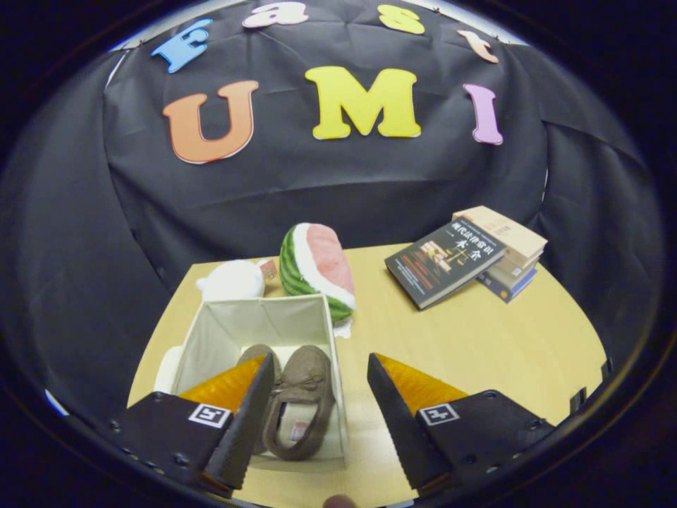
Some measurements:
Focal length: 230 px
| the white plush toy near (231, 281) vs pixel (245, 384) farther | white plush toy near (231, 281) |
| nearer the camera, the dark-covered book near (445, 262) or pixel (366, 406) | pixel (366, 406) |
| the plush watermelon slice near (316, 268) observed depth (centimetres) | 42.9 |
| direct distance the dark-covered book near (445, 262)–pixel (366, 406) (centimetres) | 38.9 |
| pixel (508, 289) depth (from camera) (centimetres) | 43.2 |
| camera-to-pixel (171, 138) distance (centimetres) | 50.5 |
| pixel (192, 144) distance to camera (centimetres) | 54.2 |
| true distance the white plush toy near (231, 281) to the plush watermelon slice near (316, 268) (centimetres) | 18.7 |
